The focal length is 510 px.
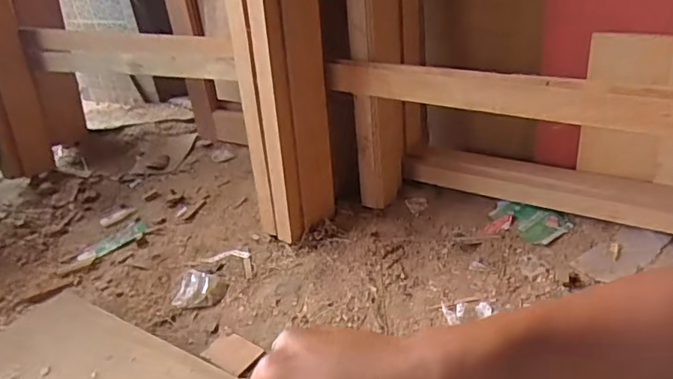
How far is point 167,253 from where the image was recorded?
115.2cm

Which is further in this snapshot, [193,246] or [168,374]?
[193,246]

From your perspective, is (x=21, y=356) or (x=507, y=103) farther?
(x=21, y=356)

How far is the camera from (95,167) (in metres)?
1.625

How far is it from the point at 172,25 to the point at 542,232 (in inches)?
43.42

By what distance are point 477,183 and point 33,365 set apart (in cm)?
86.2

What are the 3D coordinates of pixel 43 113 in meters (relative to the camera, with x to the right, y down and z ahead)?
(-0.814, -0.211, 1.592)

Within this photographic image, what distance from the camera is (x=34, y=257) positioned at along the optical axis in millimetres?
1250

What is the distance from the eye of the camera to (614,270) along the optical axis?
857 millimetres

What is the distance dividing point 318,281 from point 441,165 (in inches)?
14.90

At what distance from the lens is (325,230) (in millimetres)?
1093

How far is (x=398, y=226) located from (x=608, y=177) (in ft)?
1.485

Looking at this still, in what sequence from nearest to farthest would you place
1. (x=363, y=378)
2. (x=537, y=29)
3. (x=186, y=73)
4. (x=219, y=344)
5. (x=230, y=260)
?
(x=363, y=378)
(x=219, y=344)
(x=230, y=260)
(x=186, y=73)
(x=537, y=29)

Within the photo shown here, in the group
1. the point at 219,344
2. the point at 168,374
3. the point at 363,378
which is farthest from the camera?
the point at 219,344

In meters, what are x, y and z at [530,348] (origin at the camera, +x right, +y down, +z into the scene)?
(0.112, 0.092, 0.281)

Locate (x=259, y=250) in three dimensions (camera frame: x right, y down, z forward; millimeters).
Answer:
(-154, 128, 1100)

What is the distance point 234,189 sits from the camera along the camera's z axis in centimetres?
132.9

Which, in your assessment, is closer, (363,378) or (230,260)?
(363,378)

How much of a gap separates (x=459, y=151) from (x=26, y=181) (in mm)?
1230

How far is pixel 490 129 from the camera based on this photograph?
1.119 m

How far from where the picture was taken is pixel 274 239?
110.3 cm

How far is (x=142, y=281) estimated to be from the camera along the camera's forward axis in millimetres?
1086

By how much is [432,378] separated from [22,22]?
1564 mm
